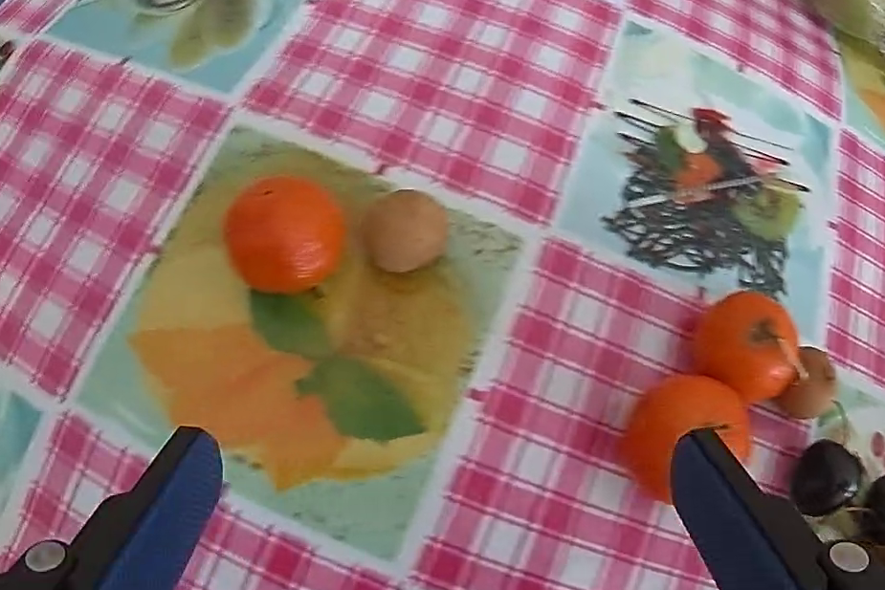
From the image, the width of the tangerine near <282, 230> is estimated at 3.6cm.
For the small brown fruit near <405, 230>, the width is 2.6cm.
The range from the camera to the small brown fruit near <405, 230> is 17.5cm.
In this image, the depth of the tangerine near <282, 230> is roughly 16.2cm.
